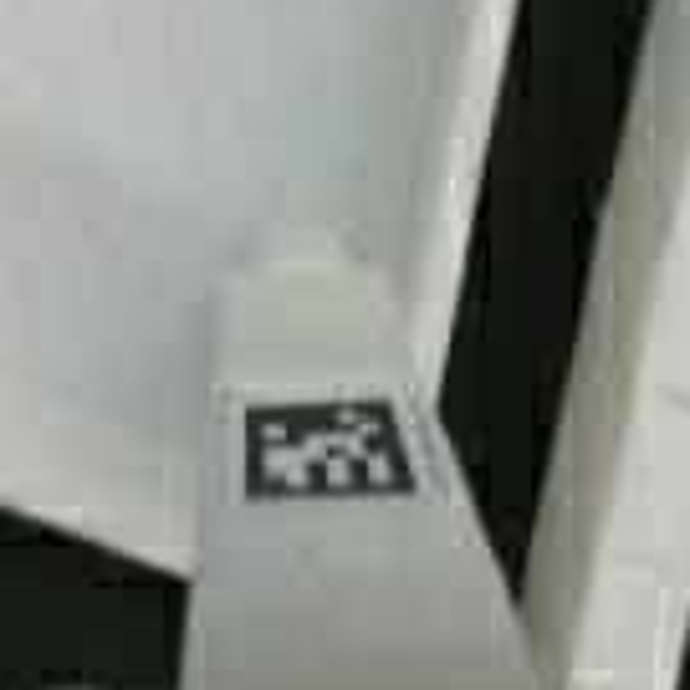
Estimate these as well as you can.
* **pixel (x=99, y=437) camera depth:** 0.17 m
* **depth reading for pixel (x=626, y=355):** 0.17 m
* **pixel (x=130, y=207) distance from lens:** 0.18 m
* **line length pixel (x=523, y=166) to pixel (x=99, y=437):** 0.10 m
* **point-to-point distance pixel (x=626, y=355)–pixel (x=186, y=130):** 0.10 m
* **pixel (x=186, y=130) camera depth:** 0.17 m
